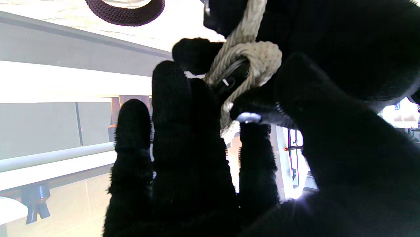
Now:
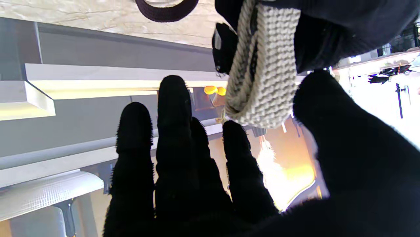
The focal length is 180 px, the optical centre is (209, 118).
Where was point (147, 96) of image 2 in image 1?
[99, 103]
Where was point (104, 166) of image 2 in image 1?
[31, 189]
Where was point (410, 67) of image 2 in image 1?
hidden
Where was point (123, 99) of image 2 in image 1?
[68, 107]
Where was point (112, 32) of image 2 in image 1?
[58, 23]
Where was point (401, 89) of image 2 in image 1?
hidden
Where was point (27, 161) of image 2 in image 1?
out of view
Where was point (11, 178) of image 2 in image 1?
out of view
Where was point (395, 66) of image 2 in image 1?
hidden
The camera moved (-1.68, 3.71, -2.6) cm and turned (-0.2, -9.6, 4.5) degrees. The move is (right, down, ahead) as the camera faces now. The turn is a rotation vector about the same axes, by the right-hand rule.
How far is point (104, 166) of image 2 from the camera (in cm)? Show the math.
In image 1: (31, 189)
Lens distortion: too large to triangulate
Estimated depth ≈ 35.0 cm
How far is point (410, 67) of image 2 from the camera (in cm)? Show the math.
In image 1: hidden, so can't triangulate
Estimated depth ≈ 214.0 cm
